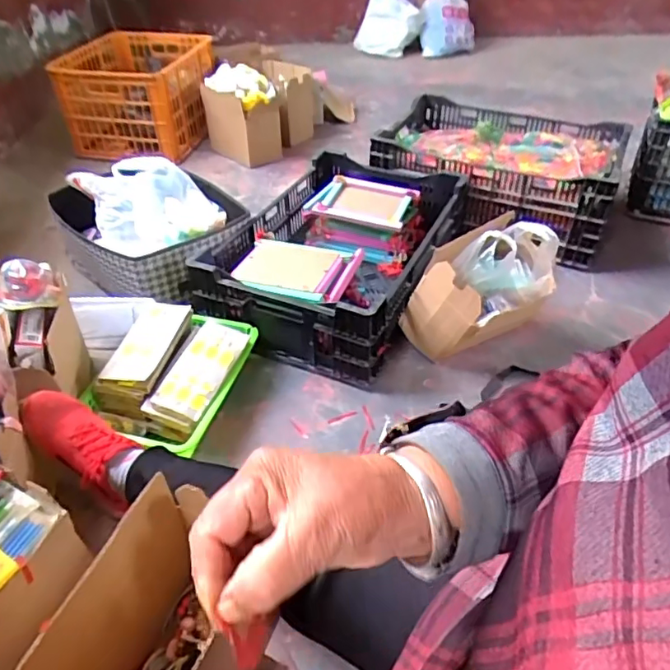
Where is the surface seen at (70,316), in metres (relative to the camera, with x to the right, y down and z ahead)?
(-0.513, -0.036, 1.075)

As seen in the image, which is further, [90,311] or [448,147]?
[448,147]

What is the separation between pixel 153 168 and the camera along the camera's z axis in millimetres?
1322

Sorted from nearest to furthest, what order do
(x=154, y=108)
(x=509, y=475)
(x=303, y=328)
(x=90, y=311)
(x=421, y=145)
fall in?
(x=509, y=475) → (x=303, y=328) → (x=90, y=311) → (x=421, y=145) → (x=154, y=108)

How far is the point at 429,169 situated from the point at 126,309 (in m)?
0.82

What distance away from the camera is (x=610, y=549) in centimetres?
21.0

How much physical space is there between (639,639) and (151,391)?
874mm

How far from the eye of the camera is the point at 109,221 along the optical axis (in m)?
1.35

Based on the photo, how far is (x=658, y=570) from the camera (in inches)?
7.61

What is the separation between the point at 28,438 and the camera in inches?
32.67

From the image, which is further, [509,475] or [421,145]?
[421,145]

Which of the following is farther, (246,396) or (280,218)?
(280,218)

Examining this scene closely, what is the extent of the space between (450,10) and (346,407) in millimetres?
2247

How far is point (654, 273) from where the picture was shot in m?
1.37

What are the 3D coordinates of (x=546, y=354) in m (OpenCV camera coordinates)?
(0.446, 0.041, 1.166)

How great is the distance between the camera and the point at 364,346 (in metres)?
1.02

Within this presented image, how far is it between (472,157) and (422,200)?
215mm

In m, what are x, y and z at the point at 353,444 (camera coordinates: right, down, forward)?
(0.034, 0.199, 1.010)

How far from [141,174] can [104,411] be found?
2.023ft

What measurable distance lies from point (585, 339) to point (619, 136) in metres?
0.59

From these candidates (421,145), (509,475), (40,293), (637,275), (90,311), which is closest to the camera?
(509,475)

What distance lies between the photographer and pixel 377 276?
1.36 m

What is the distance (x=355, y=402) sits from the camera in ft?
3.47
